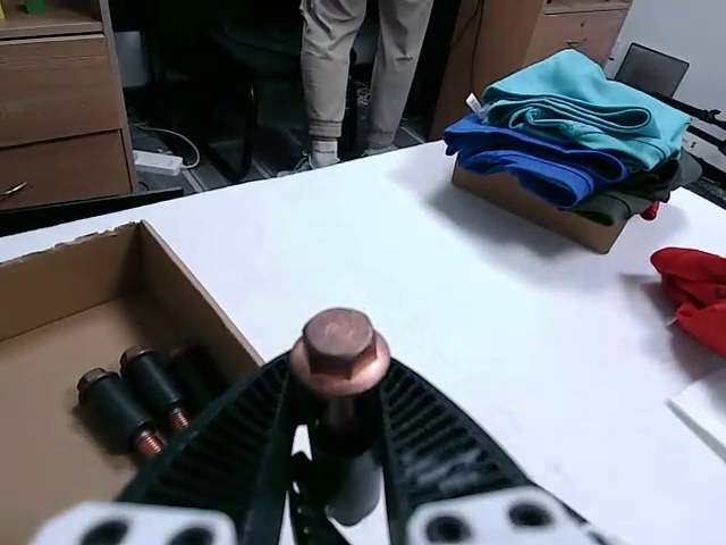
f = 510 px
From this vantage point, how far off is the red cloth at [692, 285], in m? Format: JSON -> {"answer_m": 0.346}
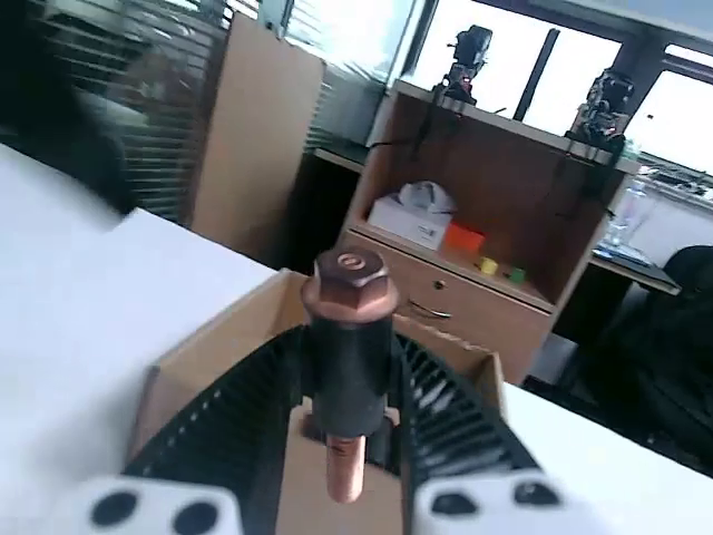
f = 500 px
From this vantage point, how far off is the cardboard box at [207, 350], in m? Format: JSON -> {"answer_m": 0.231}
